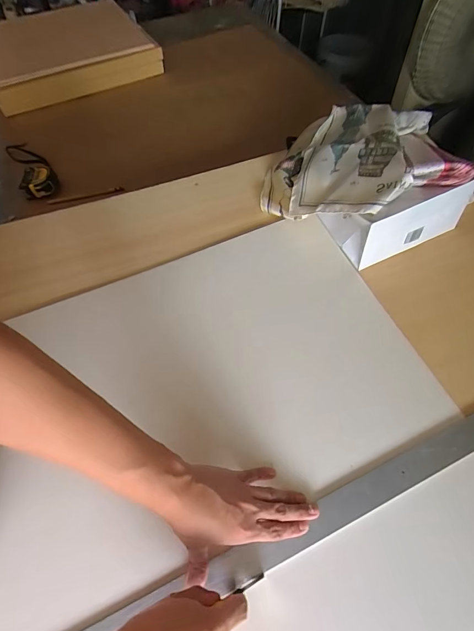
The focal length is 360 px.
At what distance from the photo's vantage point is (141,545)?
426 millimetres

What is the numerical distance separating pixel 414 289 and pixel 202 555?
47.9cm

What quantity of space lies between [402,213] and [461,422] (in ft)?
0.978

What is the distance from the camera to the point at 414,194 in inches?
22.24

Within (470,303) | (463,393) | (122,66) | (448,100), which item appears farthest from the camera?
(448,100)

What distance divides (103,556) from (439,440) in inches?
17.25

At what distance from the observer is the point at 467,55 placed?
1161 mm

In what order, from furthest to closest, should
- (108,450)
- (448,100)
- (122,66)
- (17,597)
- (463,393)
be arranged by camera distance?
(448,100)
(122,66)
(463,393)
(17,597)
(108,450)

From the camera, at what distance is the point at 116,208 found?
0.642 metres

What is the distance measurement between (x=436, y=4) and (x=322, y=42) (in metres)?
1.150

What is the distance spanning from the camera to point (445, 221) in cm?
60.5

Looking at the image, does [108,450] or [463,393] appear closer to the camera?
[108,450]

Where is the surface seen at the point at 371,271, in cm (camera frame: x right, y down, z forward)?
(22.1, -7.3, 59.9)

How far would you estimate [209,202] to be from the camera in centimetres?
65.8

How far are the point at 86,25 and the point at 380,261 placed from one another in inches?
40.52

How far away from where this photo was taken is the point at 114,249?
60.9cm

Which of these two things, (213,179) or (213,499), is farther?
(213,179)

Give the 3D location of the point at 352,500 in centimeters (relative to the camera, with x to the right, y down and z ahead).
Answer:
(13.9, 22.3, 43.8)

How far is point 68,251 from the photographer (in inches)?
24.03

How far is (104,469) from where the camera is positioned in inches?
12.49

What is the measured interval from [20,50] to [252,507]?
1.268 metres

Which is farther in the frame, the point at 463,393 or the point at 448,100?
the point at 448,100

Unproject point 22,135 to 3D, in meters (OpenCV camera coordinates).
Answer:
(-0.543, -0.456, 0.917)
